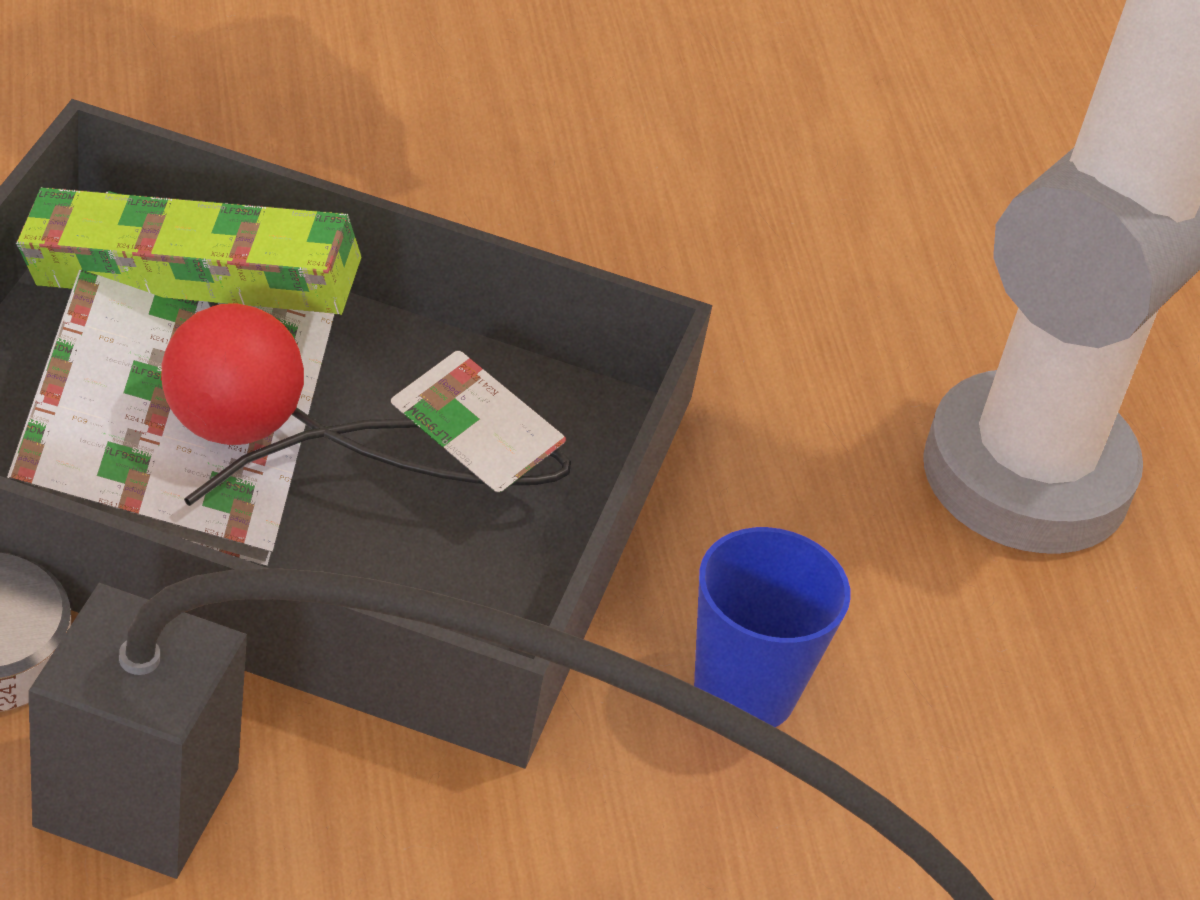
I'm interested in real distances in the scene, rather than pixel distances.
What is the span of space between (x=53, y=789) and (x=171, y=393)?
0.24 meters

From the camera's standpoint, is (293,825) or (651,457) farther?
(651,457)

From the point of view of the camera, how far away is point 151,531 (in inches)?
50.82

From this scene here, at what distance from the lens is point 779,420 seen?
1.52 metres

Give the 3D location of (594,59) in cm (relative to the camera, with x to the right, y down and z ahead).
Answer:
(-0.4, -26.5, 174.4)

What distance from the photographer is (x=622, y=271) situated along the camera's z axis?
1595 millimetres

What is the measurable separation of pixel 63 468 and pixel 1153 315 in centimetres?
58.9

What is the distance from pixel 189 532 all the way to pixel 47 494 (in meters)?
0.10

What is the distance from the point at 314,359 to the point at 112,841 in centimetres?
33.2

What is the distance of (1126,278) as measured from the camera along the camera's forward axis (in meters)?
1.32

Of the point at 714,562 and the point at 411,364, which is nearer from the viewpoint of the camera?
the point at 714,562

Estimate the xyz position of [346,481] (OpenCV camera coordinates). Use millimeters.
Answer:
(-141, 18, 1433)

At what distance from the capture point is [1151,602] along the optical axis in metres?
1.46

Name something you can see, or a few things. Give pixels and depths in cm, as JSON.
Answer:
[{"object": "card", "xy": [478, 421], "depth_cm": 141.6}, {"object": "box", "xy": [193, 249], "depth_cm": 141.1}]

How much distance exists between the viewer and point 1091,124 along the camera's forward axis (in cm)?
132.0

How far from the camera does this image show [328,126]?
1.65m

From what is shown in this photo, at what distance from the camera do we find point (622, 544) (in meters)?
1.42

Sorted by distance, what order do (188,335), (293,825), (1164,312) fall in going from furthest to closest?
(1164,312), (188,335), (293,825)
